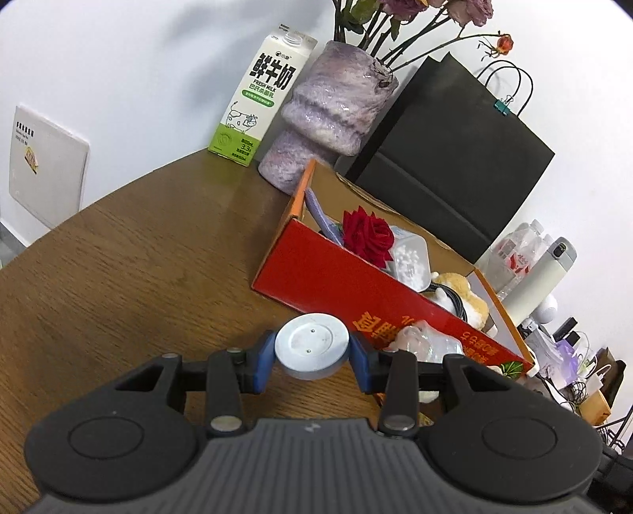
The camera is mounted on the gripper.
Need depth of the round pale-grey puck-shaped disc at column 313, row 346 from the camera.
about 13.9 cm
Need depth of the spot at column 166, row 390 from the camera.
about 7.1 cm
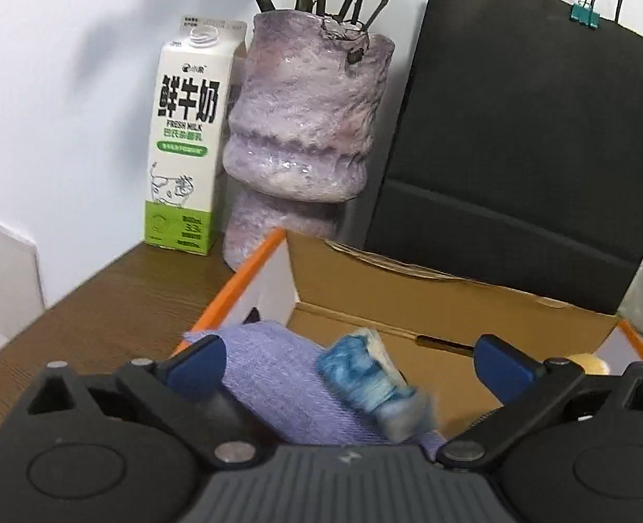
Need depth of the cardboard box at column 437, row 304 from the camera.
about 31.9 cm
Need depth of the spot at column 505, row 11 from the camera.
about 23.8 cm
